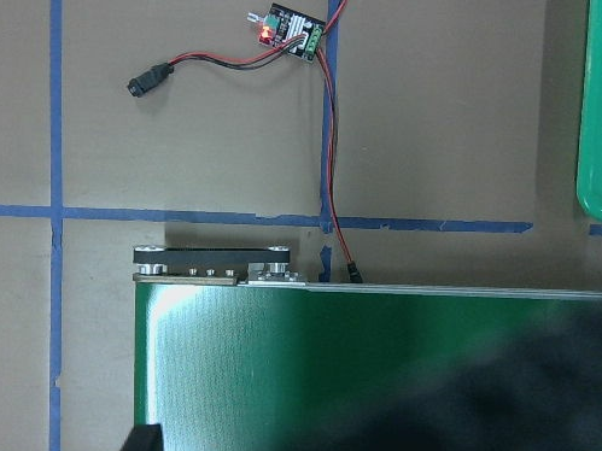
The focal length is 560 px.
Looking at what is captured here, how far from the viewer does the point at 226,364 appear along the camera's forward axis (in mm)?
434

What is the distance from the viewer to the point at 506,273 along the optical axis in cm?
51.0

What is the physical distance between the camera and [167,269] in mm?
438

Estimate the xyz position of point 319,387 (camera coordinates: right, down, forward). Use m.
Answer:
(0.014, 0.127, 0.437)

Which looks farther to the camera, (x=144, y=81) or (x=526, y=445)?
(x=144, y=81)

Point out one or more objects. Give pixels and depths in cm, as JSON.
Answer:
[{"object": "circuit board", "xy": [294, 28], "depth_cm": 48.2}]

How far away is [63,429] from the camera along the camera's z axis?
0.505 meters

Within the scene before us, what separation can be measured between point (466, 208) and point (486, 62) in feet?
0.423

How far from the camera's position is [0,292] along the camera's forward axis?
0.496m

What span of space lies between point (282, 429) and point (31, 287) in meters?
0.258

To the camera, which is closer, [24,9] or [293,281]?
[293,281]

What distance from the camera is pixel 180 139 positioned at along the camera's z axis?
49.3cm

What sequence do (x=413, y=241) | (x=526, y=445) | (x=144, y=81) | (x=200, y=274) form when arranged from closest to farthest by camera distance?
(x=526, y=445)
(x=200, y=274)
(x=144, y=81)
(x=413, y=241)

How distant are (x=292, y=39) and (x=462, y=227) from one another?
0.733 ft

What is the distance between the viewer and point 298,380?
1.431ft

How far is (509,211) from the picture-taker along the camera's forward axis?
1.664 feet

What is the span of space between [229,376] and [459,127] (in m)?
0.291

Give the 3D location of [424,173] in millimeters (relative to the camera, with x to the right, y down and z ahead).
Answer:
(109, -47, 502)
